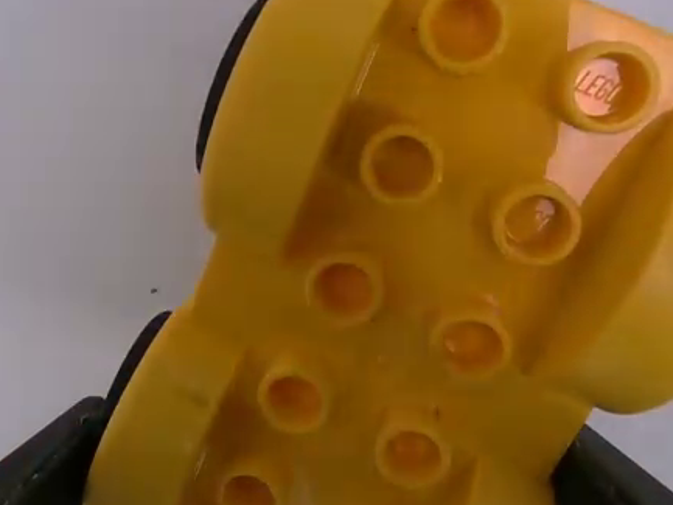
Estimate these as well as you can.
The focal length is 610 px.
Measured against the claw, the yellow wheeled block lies right.
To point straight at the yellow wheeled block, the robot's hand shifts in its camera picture up.
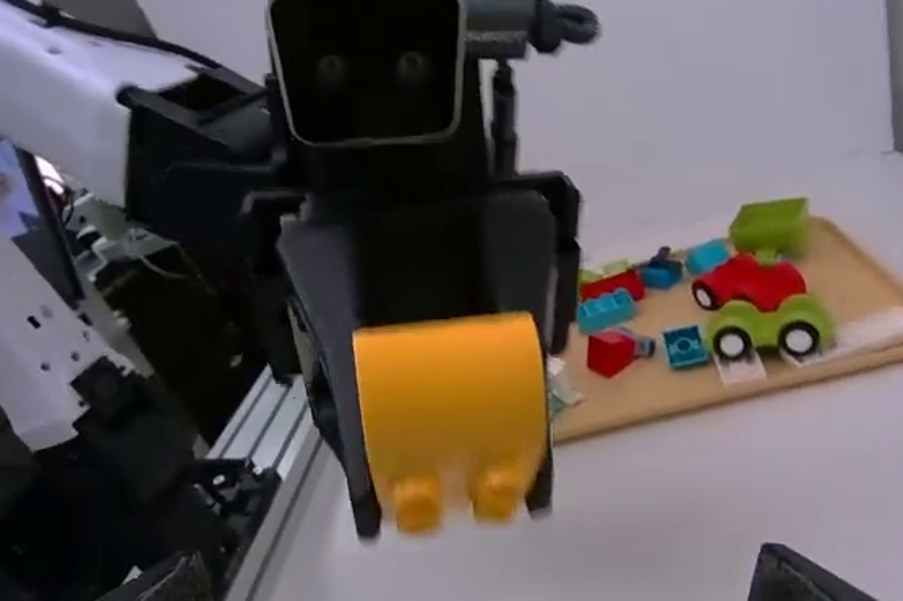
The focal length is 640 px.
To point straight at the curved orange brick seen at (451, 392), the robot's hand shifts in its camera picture up.
